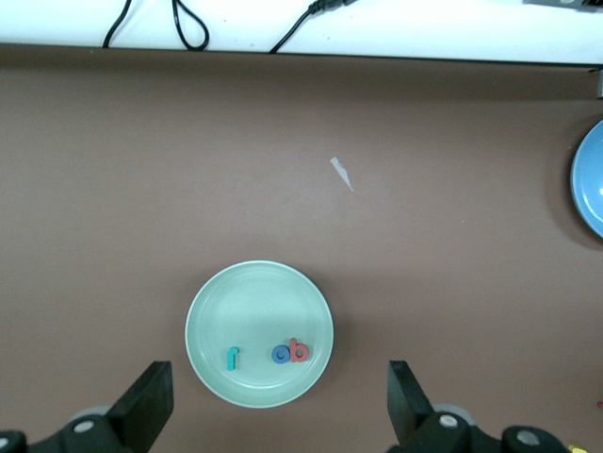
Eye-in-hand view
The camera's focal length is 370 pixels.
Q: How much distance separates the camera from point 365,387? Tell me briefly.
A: Maybe 51.1 cm.
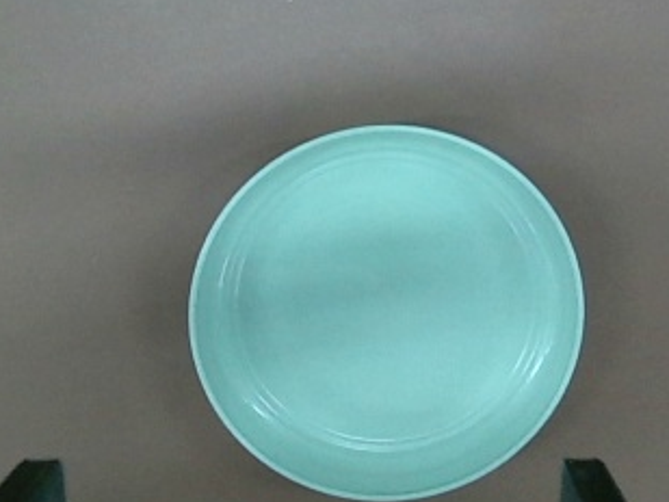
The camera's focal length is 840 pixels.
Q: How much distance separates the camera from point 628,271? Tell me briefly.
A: Maybe 44.4 cm.
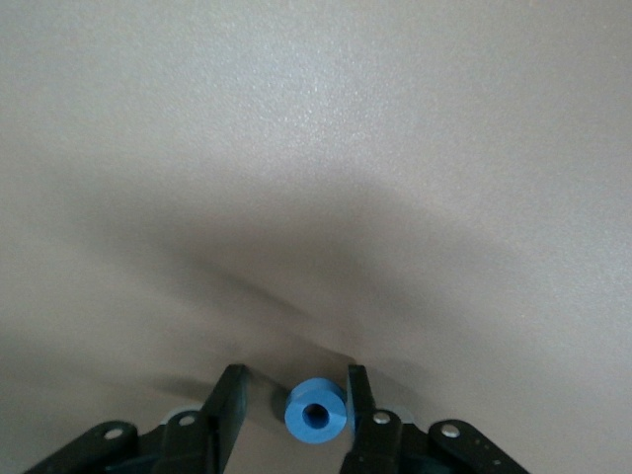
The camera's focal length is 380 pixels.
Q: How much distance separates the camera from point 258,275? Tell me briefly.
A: Maybe 14.6 cm.
